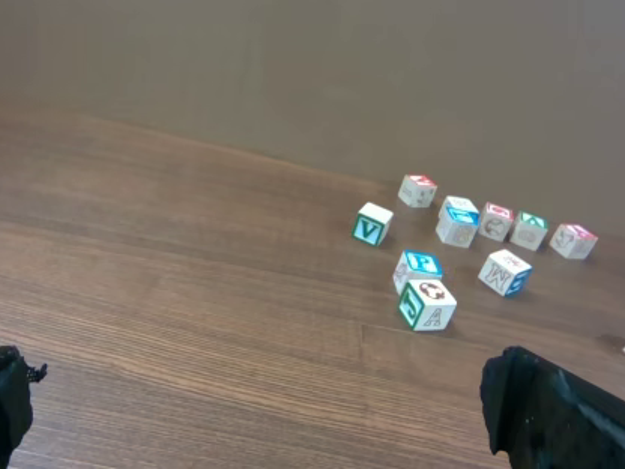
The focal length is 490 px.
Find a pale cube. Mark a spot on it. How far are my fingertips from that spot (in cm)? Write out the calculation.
Where the fingertips would meet: at (259, 372), depth ≈ 9.5 cm
Pale cube: at (507, 271), depth ≈ 45.2 cm
Ahead = object depth - fingertip depth = 45.2 - 9.5 = 35.7 cm
Right of the fingertips ≈ 22.7 cm
Down from the fingertips ≈ 3.3 cm
Distance = √(ahead² + right² + down²) = √(35.7² + 22.7² + 3.3²) = 42.4 cm
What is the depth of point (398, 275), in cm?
43.2
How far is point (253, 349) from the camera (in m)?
0.338
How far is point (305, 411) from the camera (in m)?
0.303
